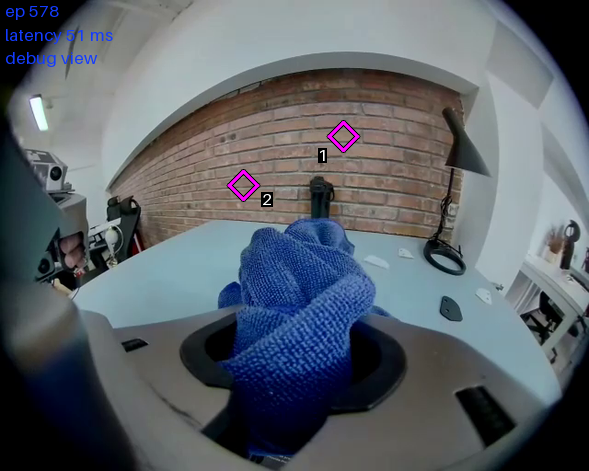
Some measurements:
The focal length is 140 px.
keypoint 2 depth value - 660 mm
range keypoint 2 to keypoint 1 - 511 mm
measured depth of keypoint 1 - 459 mm
